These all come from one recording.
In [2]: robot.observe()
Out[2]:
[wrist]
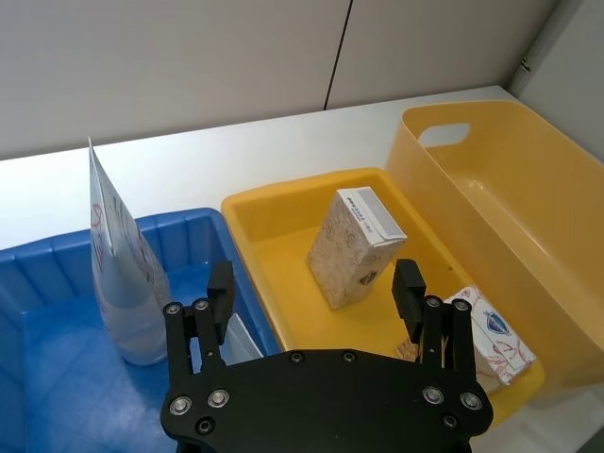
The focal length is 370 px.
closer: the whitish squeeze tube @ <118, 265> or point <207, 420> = point <207, 420>
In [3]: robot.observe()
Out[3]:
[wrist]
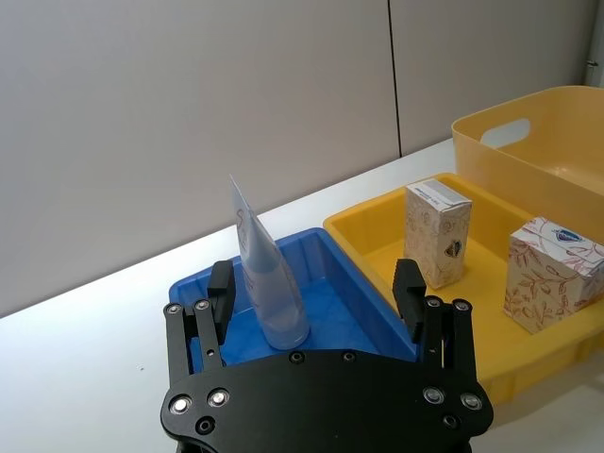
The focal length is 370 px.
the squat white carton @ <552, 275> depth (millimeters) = 278
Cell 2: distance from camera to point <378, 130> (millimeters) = 582
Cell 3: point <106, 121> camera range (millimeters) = 435
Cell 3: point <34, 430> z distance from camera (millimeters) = 337
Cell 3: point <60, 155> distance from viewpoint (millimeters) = 431
